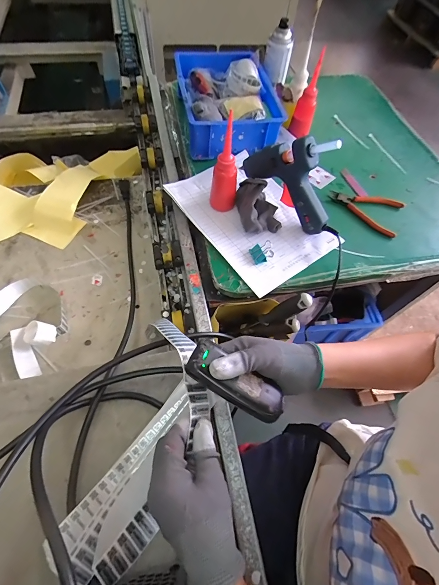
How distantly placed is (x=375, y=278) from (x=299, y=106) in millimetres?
429

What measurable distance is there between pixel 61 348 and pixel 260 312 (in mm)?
372

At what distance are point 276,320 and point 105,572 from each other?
37.6 centimetres

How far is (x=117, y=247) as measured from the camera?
606mm

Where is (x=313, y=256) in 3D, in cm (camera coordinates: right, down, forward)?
(16.7, -6.3, 50.4)

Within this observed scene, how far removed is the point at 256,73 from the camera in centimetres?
67.6

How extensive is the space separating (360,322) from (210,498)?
2.382ft

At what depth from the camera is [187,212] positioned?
53.4cm

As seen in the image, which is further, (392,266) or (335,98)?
(335,98)

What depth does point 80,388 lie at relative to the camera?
1.126ft

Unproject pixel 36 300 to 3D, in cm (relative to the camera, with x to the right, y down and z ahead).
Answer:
(-34.7, 1.5, 53.7)

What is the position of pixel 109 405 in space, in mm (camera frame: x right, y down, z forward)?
(-147, 151, 380)

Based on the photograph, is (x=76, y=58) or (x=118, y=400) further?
(x=76, y=58)

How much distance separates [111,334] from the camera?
0.51m

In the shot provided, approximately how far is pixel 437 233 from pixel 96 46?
142.4cm

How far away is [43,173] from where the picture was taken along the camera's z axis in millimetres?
839

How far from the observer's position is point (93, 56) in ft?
3.92

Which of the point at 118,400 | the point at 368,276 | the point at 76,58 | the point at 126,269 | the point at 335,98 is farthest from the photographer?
the point at 76,58

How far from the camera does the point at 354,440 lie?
424mm

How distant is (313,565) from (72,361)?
1.491ft

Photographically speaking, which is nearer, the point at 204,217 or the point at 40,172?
the point at 204,217

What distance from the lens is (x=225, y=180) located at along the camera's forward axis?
1.629 feet

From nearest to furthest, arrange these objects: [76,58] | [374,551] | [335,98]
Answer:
[374,551] < [335,98] < [76,58]
